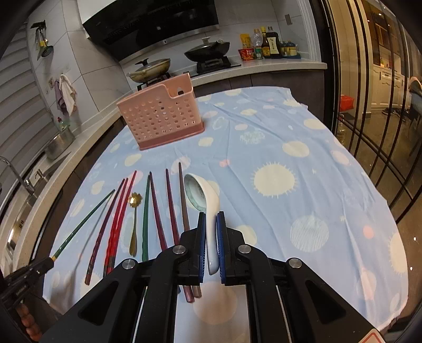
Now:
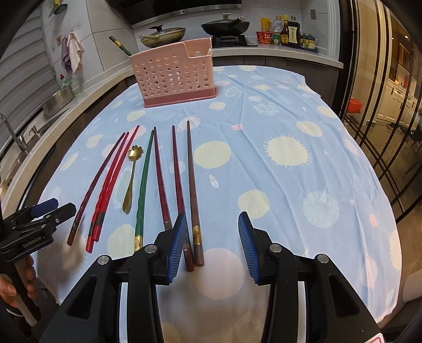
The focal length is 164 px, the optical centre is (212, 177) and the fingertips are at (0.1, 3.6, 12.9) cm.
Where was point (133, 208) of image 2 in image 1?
[138, 251]
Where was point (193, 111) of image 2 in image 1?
[183, 151]
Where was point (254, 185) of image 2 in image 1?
[242, 221]
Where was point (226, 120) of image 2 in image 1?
[215, 157]
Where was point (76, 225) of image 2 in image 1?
[91, 267]
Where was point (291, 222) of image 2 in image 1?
[277, 251]
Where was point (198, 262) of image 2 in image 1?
[196, 295]
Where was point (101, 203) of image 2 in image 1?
[111, 248]
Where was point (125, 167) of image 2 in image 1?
[128, 214]
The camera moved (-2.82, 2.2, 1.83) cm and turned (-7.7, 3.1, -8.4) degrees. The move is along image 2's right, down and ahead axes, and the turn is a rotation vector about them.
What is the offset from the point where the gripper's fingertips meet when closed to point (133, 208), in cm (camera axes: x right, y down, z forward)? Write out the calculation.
Match in image 1: (138, 251)
Lens distortion: too large to triangulate
Estimated depth ≈ 18.0 cm
Right of the camera ≈ -9.5 cm
Down from the camera ≈ 3.7 cm
Offset = (right, down, depth) - fingertips = (-9.5, 3.7, 18.0) - (0.1, 3.6, 12.9) = (-9.6, 0.1, 5.1) cm
Between the fingers? no
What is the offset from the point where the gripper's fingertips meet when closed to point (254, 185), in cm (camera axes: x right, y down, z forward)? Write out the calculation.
Match in image 1: (242, 221)
Lens distortion: small
Corrected for the turn = (242, 221) rotated by (7.7, -3.1, 8.4) degrees = (227, 201)
Shift in x = 227 - 254 = -27 px
Pixels from centre = 227 - 212 = 15 px
Depth = (focal length * move right - pixels from centre * move ahead) / shift = (164 * (-2.82) - 15 * 1.83) / (-27) = (-462.48 - 27.45) / (-27) = -489.93 / (-27) = 18.1 cm
Right of the camera ≈ 4.8 cm
Down from the camera ≈ 0.9 cm
Offset = (right, down, depth) - fingertips = (4.8, 0.9, 18.1) - (0.1, 3.6, 12.9) = (4.7, -2.7, 5.2) cm
Between the fingers? no
